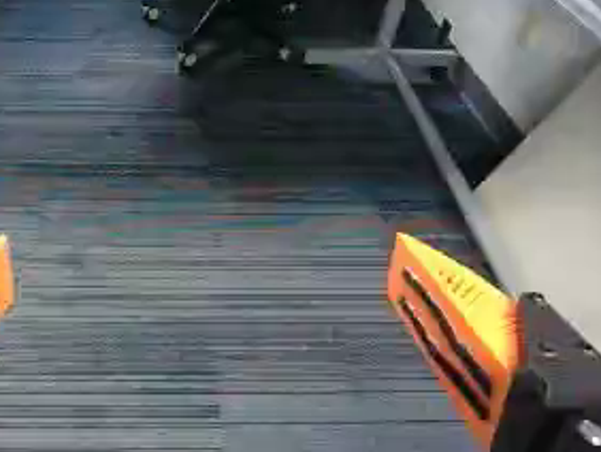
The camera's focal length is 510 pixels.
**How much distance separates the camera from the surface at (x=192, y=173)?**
It's roughly 1.40 m from the lens.

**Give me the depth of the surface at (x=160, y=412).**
It's 1.01 m away.

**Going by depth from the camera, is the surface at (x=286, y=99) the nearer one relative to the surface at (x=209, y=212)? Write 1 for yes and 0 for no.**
0

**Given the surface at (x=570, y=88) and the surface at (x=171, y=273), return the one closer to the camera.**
Looks like the surface at (x=171, y=273).

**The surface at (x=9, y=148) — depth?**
1.33 m, roughly.

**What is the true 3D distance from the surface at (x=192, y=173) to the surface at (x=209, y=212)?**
Estimated: 0.15 m.

